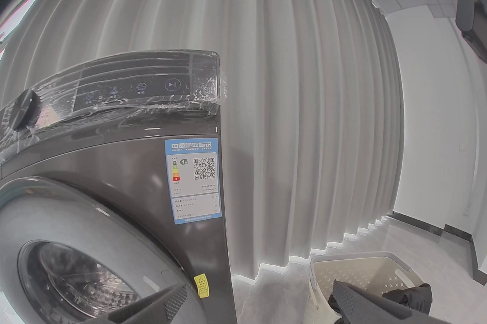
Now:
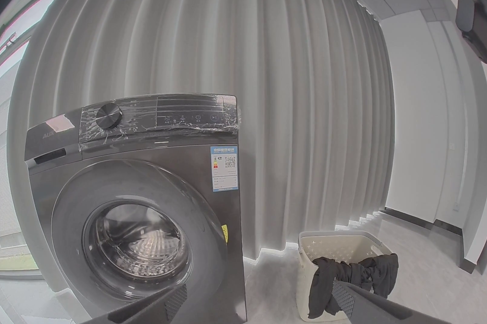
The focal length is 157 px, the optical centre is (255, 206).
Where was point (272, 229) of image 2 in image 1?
[273, 243]
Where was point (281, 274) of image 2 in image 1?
[284, 298]
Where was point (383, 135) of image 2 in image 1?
[393, 133]
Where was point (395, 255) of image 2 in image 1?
[427, 286]
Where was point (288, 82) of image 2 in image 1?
[293, 66]
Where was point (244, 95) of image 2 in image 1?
[240, 80]
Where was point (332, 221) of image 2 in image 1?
[341, 230]
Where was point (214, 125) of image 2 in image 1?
[170, 98]
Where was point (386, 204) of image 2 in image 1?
[394, 208]
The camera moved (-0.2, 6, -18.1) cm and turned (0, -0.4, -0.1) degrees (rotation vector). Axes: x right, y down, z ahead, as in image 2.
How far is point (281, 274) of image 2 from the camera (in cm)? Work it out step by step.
In image 1: (284, 298)
Lens distortion: too large to triangulate
Depth by eye ≈ 92.3 cm
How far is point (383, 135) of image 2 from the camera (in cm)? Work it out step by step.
In image 1: (393, 133)
Lens distortion: too large to triangulate
Depth by eye ≈ 140.3 cm
